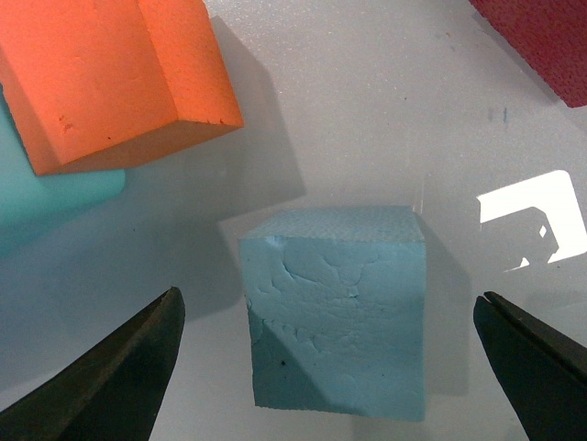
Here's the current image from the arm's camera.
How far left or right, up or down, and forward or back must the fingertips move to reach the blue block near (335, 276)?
Right: 0.4 cm, up: 0.2 cm and forward: 1.0 cm.

